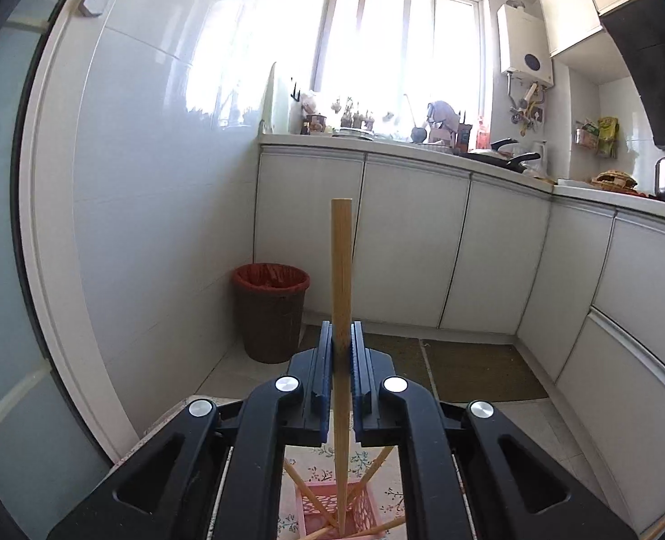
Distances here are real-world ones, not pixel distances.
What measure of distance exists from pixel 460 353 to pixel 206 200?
3.610 feet

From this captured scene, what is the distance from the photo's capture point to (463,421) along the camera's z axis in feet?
0.208

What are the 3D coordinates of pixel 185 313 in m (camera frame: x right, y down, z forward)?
(-0.395, 0.117, 0.671)

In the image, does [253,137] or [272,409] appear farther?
[253,137]

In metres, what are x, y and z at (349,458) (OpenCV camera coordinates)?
(0.022, 0.275, 0.338)

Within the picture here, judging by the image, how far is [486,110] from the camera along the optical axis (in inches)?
50.24

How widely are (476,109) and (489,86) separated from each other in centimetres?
18.7

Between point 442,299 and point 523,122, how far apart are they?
122.1 centimetres

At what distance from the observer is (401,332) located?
114.9 centimetres

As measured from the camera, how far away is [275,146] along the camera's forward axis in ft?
3.123

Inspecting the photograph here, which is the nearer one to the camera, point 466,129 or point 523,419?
point 523,419

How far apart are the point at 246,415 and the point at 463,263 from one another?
1.075 metres

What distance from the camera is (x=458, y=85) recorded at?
1.305m

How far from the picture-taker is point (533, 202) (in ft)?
2.872

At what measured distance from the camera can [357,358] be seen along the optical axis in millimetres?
91

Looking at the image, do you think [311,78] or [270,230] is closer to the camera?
[270,230]

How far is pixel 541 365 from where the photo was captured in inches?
32.26

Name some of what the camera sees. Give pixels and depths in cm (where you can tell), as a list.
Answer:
- pink basket (339, 516)
- upright wooden chopstick (342, 283): 10.0 cm
